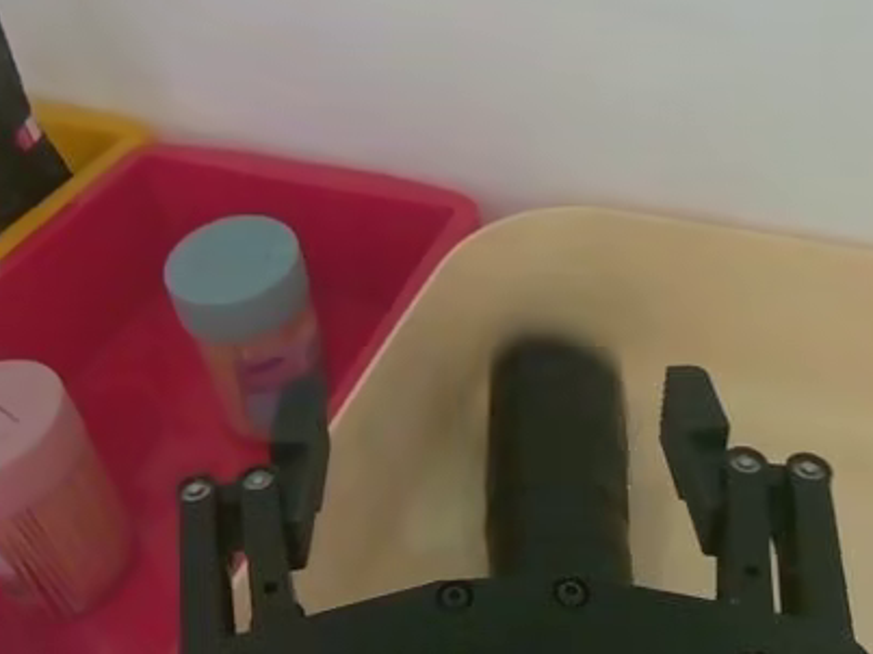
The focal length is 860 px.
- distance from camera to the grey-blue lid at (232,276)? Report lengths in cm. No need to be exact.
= 30
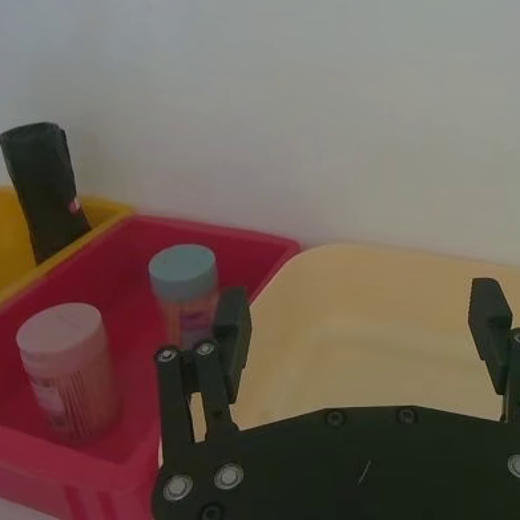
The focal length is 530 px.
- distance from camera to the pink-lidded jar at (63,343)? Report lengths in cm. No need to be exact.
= 32
